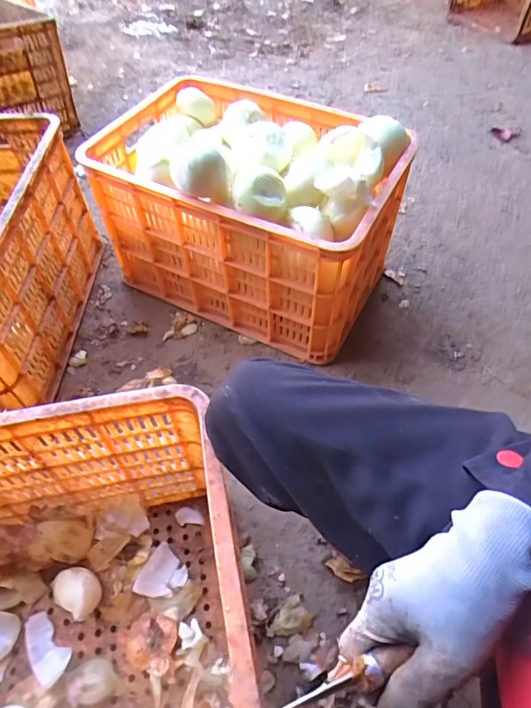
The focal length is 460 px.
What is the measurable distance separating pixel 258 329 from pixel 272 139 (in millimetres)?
342

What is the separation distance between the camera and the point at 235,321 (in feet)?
3.048

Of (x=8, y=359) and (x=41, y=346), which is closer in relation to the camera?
(x=8, y=359)

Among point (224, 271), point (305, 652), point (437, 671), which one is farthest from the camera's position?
point (224, 271)

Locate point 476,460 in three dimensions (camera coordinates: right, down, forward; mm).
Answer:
(155, 78, 342)

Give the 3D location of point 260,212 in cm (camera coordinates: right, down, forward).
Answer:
(-0.8, -21.1, 69.0)

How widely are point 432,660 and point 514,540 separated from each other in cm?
7.9

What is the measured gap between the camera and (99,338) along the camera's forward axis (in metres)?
0.938

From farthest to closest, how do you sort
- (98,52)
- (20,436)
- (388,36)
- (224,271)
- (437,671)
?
(98,52) > (388,36) > (224,271) > (20,436) > (437,671)

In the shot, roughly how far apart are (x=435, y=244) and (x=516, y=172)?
1.215ft

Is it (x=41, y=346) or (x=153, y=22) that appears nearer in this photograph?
(x=41, y=346)

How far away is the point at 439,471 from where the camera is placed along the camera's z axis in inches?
13.99

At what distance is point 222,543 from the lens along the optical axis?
16.38 inches

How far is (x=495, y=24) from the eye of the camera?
151.4cm

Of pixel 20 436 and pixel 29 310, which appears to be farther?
pixel 29 310

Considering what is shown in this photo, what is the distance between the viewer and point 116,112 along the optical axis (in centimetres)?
148.7

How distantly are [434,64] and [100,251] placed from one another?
1189mm

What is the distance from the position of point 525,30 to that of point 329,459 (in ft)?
5.795

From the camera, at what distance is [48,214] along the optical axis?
821 millimetres

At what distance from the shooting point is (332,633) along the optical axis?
2.077 ft

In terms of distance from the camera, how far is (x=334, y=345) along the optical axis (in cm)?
85.5

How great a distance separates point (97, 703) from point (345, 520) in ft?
1.425

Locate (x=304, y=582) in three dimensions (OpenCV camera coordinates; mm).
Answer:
(57, 334, 676)
